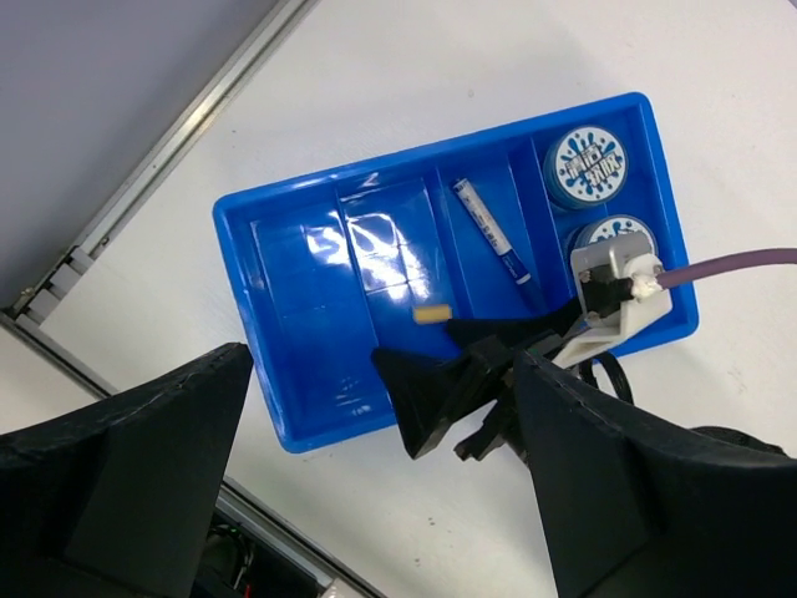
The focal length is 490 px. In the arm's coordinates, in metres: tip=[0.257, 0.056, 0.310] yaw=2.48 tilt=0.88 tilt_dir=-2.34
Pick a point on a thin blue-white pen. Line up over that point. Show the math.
Thin blue-white pen: pixel (529, 289)
Going straight down, the gripper lands at: (353, 317)
Gap right in the image ≈ 0.160 m
Gap up in the image ≈ 0.027 m
Image right, in the arm's axes = (cos(yaw), sin(yaw)) = (cos(2.48), sin(2.48)) = (-0.789, 0.614)
Image up, in the arm's axes = (-sin(yaw), cos(yaw)) = (-0.614, -0.789)
Move = gap right · image right + gap up · image up = 0.160 · (-0.789, 0.614) + 0.027 · (-0.614, -0.789) = (-0.143, 0.077) m
Target = tip + move = (0.257, 0.056) + (-0.143, 0.077) = (0.114, 0.133) m
Distance to move = √((-0.143)² + 0.077²) = 0.162 m
Lined up before moving (within 0.02 m)? 0.162 ≥ 0.02, so no
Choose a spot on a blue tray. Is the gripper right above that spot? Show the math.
Blue tray: pixel (333, 252)
Going straight down, the gripper lands at: (353, 317)
Gap right in the image ≈ -0.018 m
Gap up in the image ≈ 0.059 m
Image right, in the arm's axes = (cos(yaw), sin(yaw)) = (cos(2.48), sin(2.48)) = (-0.789, 0.614)
Image up, in the arm's axes = (-sin(yaw), cos(yaw)) = (-0.614, -0.789)
Move = gap right · image right + gap up · image up = -0.018 · (-0.789, 0.614) + 0.059 · (-0.614, -0.789) = (-0.022, -0.058) m
Target = tip + move = (0.257, 0.056) + (-0.022, -0.058) = (0.235, -0.002) m
Distance to move = √((-0.022)² + (-0.058)²) = 0.062 m
Lined up (within 0.02 m)? 0.062 ≥ 0.02, so no
